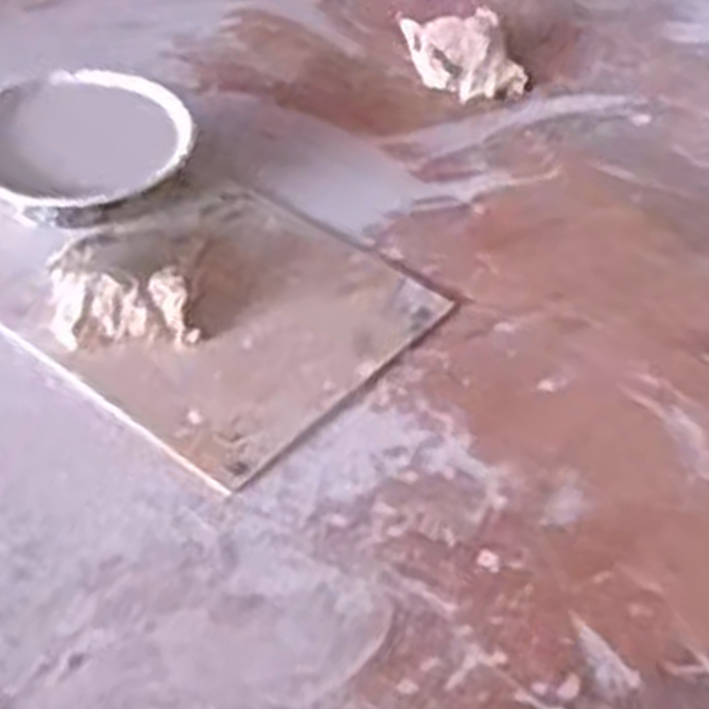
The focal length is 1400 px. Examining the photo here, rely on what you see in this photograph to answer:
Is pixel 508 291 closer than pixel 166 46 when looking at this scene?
Yes

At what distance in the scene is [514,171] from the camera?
3.644ft

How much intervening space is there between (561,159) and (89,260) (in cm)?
39.6

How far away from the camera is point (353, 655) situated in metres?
0.78

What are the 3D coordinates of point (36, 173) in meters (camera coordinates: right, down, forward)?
(-0.233, -0.132, 1.008)

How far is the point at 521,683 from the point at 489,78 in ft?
1.89

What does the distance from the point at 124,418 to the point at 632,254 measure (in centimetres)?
39.7

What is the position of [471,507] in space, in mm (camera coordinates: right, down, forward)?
(70, 91, 860)

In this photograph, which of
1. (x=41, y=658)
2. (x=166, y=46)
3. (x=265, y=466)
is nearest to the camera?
(x=41, y=658)

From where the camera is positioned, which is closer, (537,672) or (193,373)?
(537,672)

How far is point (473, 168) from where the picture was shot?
1.11m

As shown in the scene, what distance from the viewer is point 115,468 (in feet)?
2.85

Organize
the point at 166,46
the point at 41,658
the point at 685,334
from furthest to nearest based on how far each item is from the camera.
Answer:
the point at 166,46, the point at 685,334, the point at 41,658

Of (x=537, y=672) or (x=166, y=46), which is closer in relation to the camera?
(x=537, y=672)

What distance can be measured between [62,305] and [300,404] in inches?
7.06

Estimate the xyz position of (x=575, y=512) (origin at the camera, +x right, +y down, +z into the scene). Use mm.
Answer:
(132, 93, 856)

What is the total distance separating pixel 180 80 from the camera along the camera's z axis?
1180mm

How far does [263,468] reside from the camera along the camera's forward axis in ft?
2.87

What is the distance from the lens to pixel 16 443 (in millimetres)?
879

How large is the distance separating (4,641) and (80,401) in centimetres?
17.8

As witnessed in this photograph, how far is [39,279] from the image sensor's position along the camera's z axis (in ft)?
3.19

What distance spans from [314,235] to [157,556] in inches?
12.28

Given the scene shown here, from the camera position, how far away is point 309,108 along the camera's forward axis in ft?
3.83
